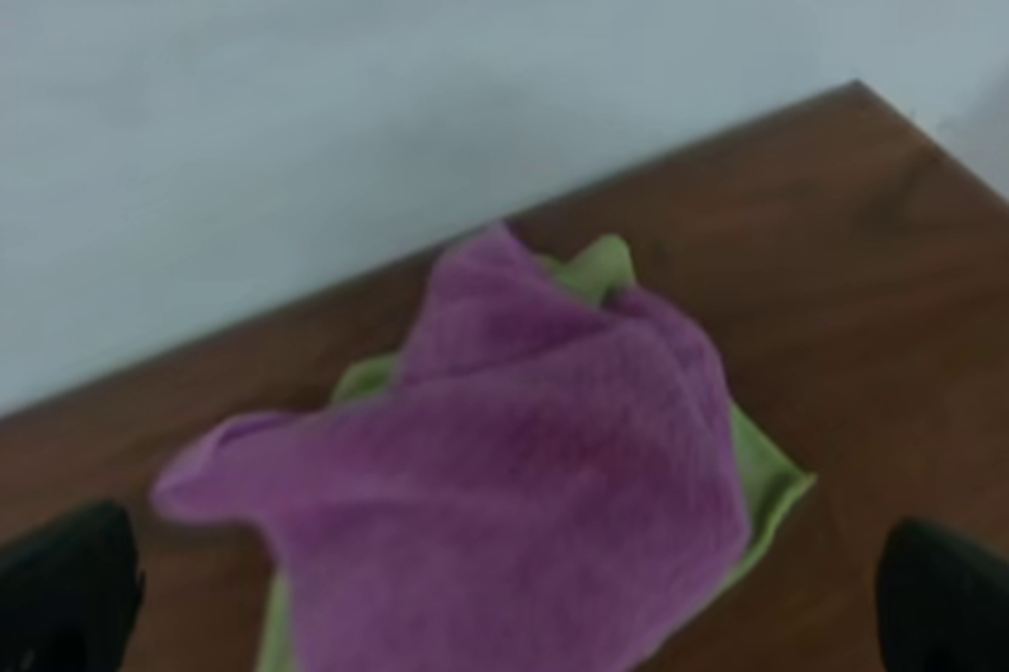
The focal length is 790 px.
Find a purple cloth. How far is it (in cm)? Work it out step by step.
Location: (496, 510)
Edges: (295, 649), (702, 334)
Size in pixels = sqrt((702 - 295)^2 + (649 - 334)^2) = 515 px
Real size: about 19.9 cm
Depth = focal length * real size / size in pixels = 790 * 19.9 / 515 = 30.5 cm
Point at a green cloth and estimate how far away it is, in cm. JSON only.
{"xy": [597, 272], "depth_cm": 37.3}
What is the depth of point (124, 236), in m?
0.347
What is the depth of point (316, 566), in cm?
29.1
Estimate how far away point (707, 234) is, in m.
0.420
